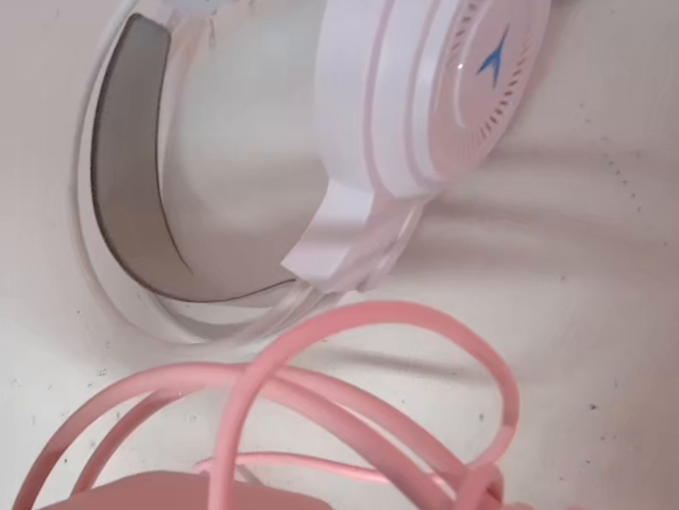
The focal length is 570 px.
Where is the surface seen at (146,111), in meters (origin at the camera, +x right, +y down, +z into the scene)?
(-0.106, -0.072, 0.307)

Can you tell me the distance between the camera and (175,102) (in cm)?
32.2

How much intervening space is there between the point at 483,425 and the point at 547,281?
0.055 metres

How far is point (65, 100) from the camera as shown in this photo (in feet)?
1.183

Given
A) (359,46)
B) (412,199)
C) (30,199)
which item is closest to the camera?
(359,46)

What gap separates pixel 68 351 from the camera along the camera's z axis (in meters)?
0.318

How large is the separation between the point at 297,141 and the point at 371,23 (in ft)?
0.398

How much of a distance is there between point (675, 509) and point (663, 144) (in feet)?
0.373

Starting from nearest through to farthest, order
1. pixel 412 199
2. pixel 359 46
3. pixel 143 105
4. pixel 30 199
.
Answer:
pixel 359 46
pixel 412 199
pixel 143 105
pixel 30 199

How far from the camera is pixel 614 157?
23.1 centimetres

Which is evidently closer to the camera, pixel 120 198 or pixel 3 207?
pixel 120 198

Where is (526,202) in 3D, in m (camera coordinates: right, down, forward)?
(0.067, -0.016, 0.239)

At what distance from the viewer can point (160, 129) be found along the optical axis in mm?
323

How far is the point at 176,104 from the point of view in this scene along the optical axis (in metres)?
0.321

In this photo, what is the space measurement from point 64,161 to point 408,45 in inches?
10.40

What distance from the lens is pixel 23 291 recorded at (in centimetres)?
34.4

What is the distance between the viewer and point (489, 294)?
0.236 m

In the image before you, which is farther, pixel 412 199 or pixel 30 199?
pixel 30 199

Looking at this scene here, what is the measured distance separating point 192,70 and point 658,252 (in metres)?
0.234

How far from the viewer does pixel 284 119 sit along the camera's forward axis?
0.953ft

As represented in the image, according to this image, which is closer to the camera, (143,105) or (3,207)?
(143,105)

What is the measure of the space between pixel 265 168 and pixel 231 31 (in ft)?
0.254

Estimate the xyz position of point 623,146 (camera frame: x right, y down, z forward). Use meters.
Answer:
(0.095, -0.033, 0.231)
